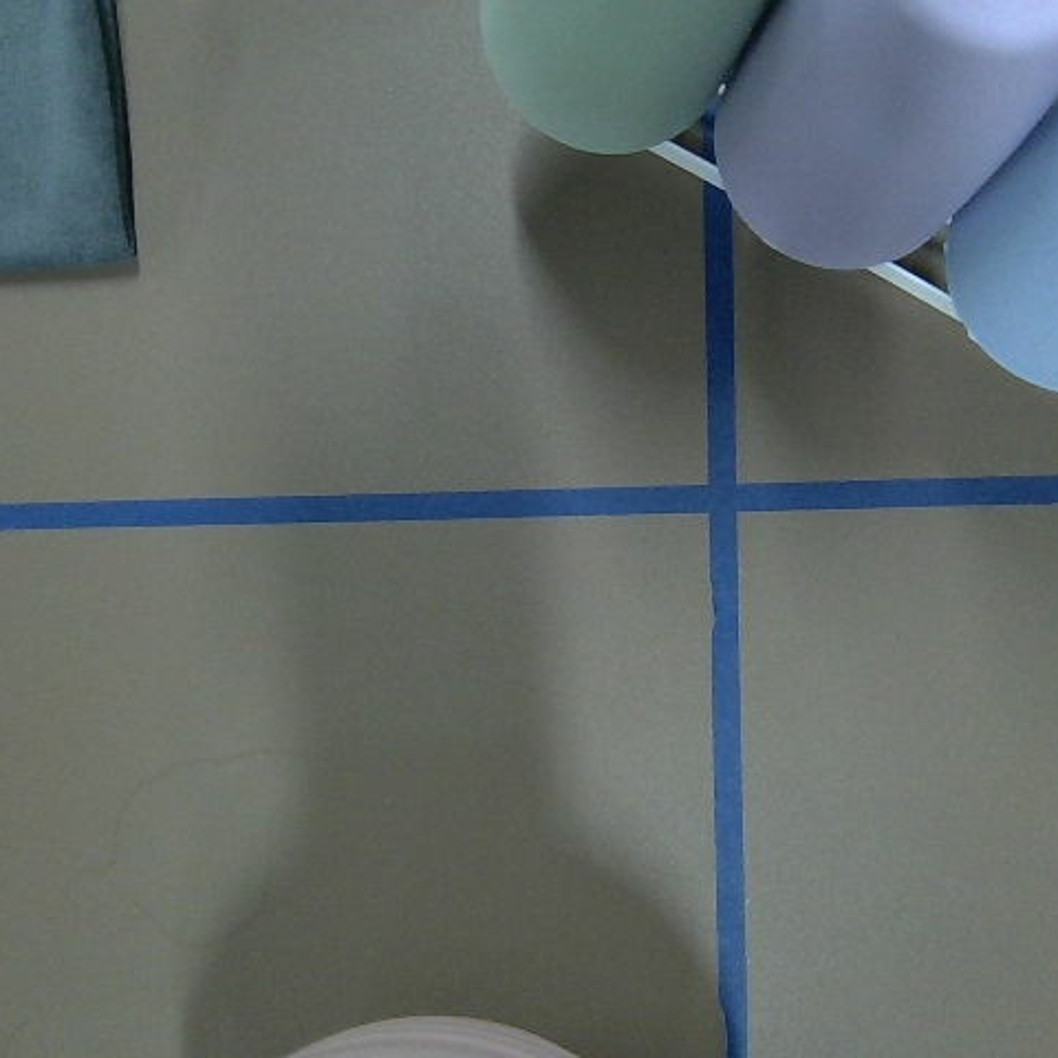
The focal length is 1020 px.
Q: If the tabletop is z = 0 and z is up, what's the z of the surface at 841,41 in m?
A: 0.137 metres
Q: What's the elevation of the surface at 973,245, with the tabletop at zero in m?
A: 0.077 metres
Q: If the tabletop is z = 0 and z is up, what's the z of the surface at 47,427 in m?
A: 0.000 metres
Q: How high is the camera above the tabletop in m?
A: 0.369 metres
